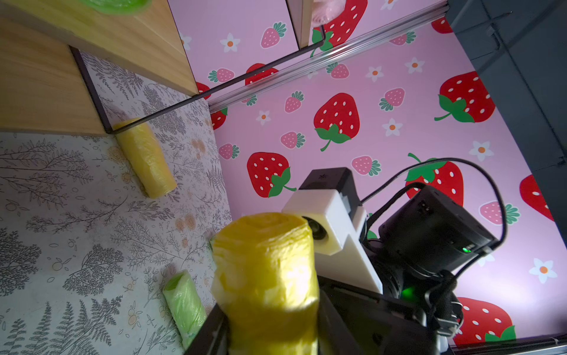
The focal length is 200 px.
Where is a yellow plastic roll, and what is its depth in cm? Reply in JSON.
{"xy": [264, 290], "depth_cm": 6.7}
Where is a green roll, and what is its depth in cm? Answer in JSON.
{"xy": [180, 291], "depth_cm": 32.8}
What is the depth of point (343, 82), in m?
0.749
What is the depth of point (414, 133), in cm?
67.1
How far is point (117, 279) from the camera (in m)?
0.277
